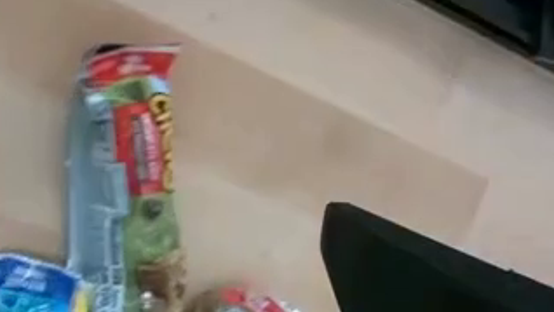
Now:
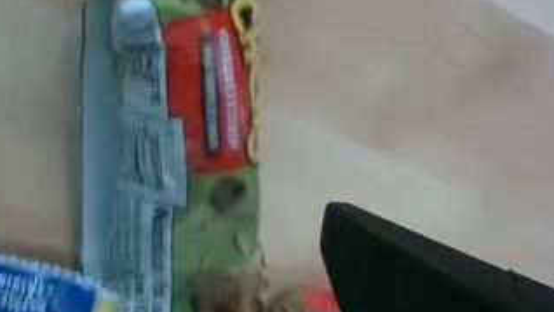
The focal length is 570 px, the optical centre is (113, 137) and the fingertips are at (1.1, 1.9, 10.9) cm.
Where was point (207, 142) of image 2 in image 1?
[139, 176]
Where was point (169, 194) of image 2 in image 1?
[119, 209]
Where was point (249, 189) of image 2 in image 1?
[167, 206]
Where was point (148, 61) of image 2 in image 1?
[105, 130]
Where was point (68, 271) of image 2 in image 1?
[59, 266]
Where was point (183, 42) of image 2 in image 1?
[123, 118]
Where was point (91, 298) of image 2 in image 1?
[73, 284]
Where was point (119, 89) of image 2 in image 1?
[90, 148]
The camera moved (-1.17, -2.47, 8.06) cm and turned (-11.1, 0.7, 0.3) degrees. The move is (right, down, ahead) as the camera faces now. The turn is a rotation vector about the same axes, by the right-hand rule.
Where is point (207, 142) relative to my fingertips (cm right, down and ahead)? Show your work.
Match in image 1: (139, 176)
Lens distortion: small
Corrected for the turn = (139, 176) rotated by (11.1, -0.7, -0.3) degrees = (132, 65)
Shift in y = 65 - 142 = -77 px
Pixels from centre = 65 - 137 = -72 px
Depth = (focal length * move down - pixels from centre * move ahead) / shift = (570 * (-2.47) - (-72) * 8.06) / (-77) = (-1407.9 - (-580.32)) / (-77) = -827.58 / (-77) = 10.7 cm
Right of the camera = (x - centre x) * depth / focal length = (207 - 113) * 10.7 / 570 = 1.8 cm
Down from the camera = (y - centre y) * depth / focal length = (142 - 137) * 10.7 / 570 = 0.1 cm
Offset = (right, down, depth) - fingertips = (1.8, 0.1, 10.7) - (1.1, 1.9, 10.9) = (0.7, -1.8, -0.2) cm
Would the fingertips close on that exact spot? maybe
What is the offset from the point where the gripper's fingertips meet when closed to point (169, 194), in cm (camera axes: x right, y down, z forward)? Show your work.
Match in image 1: (119, 209)
Lens distortion: small
Corrected for the turn = (119, 209) rotated by (11.1, -0.7, -0.3) degrees = (112, 98)
Shift in y = 98 - 194 = -96 px
Pixels from centre = 98 - 137 = -39 px
Depth = (focal length * move down - pixels from centre * move ahead) / shift = (570 * (-2.47) - (-39) * 8.06) / (-96) = (-1407.9 - (-314.34)) / (-96) = -1093.56 / (-96) = 11.4 cm
Right of the camera = (x - centre x) * depth / focal length = (169 - 113) * 11.4 / 570 = 1.1 cm
Down from the camera = (y - centre y) * depth / focal length = (194 - 137) * 11.4 / 570 = 1.1 cm
Offset = (right, down, depth) - fingertips = (1.1, 1.1, 11.4) - (1.1, 1.9, 10.9) = (0.0, -0.8, 0.5) cm
Would the fingertips close on that exact spot? maybe
